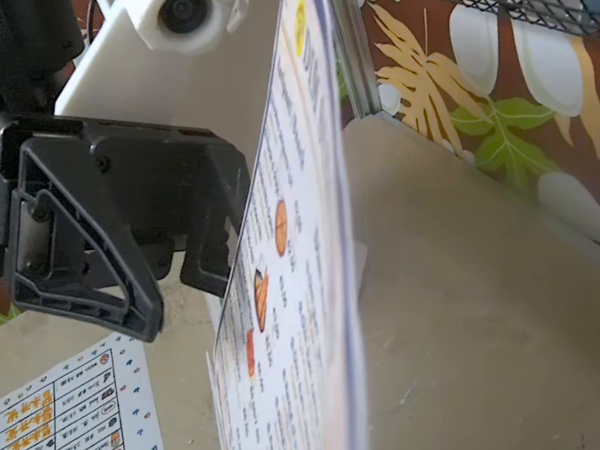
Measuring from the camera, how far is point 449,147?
715mm

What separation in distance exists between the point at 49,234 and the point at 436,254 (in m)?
0.431

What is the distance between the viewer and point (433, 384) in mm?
447

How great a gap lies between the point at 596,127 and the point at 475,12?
0.557 feet

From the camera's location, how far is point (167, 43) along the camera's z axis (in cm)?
21.2

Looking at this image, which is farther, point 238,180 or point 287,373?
point 238,180

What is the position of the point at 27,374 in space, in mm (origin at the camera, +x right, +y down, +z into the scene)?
(-324, 168, 638)

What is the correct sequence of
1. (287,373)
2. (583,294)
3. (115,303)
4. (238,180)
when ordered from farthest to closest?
(583,294), (238,180), (115,303), (287,373)

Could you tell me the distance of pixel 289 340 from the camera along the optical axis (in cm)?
12.7

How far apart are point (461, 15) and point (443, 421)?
390 mm

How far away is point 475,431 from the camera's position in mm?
406

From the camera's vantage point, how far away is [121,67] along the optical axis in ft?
0.736

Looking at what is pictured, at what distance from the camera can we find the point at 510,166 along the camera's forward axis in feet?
1.988

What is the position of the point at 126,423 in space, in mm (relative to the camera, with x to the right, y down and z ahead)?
(-173, 187, 532)

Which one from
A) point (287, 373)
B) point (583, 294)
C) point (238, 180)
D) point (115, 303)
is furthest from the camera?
point (583, 294)

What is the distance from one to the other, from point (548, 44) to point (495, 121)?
134mm

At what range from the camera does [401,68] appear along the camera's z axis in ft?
2.427

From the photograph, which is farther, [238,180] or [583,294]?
[583,294]

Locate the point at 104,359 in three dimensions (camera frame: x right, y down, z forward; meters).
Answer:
(-0.223, 0.145, 0.613)

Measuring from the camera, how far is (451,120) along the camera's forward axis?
2.216ft

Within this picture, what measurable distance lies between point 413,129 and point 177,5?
2.046ft

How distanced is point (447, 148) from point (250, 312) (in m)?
0.610
